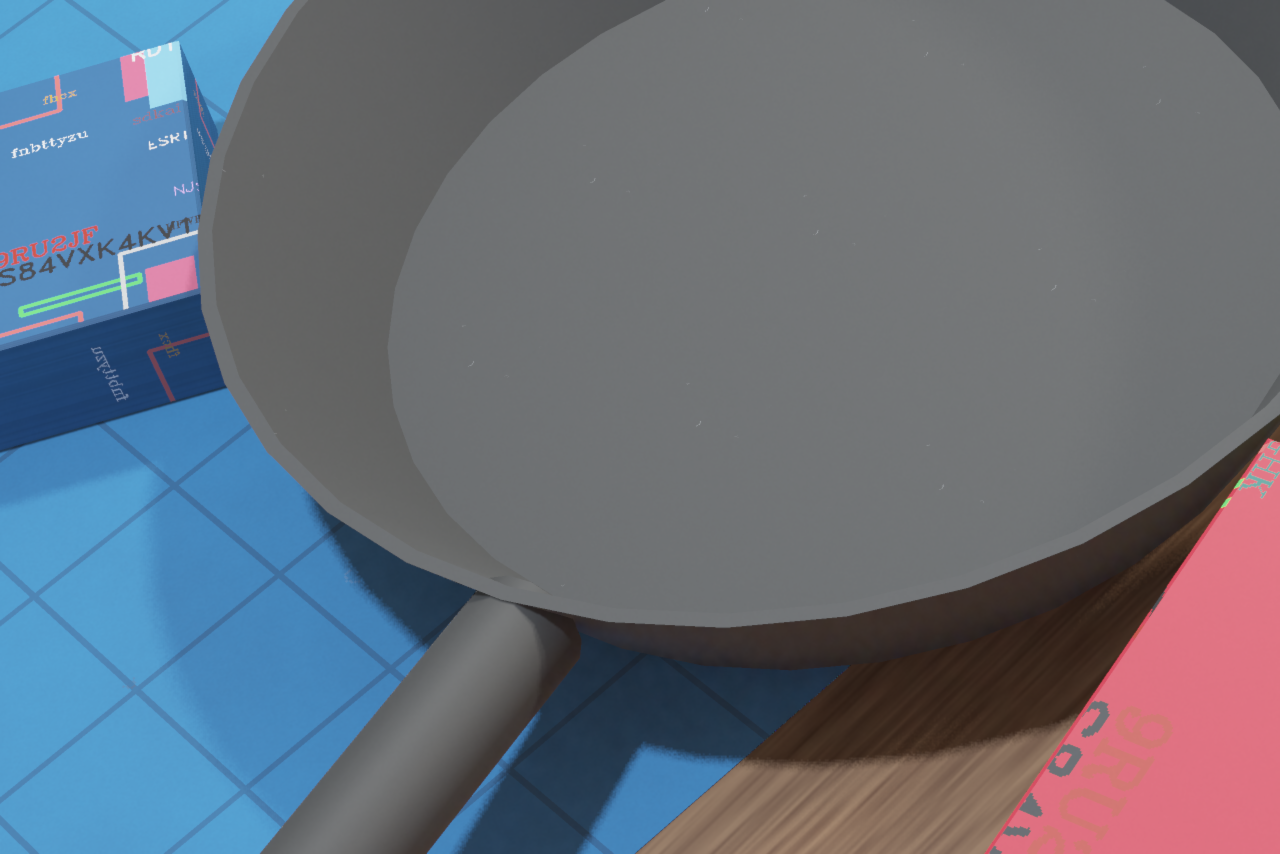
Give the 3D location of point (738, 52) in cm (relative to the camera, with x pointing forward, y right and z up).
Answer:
(78.7, 2.1, 7.9)

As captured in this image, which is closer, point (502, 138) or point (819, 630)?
point (819, 630)

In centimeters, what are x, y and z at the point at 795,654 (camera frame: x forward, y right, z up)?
(66.6, 2.8, -4.1)

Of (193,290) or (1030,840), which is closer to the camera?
(1030,840)

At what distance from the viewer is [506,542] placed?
713 millimetres

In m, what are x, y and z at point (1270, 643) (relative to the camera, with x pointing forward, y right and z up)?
(0.443, 0.075, -0.026)

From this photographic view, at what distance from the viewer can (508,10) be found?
79.1 cm

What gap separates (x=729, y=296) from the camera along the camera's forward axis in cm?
74.2

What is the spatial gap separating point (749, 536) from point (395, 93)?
0.14 meters

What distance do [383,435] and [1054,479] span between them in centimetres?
13.2

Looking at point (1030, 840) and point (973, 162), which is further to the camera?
point (973, 162)

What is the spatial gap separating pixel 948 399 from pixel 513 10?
143mm

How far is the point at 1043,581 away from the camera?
0.65m

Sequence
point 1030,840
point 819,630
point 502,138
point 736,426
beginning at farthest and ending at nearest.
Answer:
1. point 502,138
2. point 736,426
3. point 819,630
4. point 1030,840

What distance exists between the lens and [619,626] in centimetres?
64.6

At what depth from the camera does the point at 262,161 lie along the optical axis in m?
0.75

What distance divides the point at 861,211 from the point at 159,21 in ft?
0.61

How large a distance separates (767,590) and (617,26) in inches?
6.38

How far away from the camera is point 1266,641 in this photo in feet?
1.46

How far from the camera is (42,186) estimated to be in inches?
30.33

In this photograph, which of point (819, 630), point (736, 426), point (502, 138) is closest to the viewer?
point (819, 630)

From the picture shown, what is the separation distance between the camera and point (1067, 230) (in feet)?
2.40

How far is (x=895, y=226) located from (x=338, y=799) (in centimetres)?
19.1
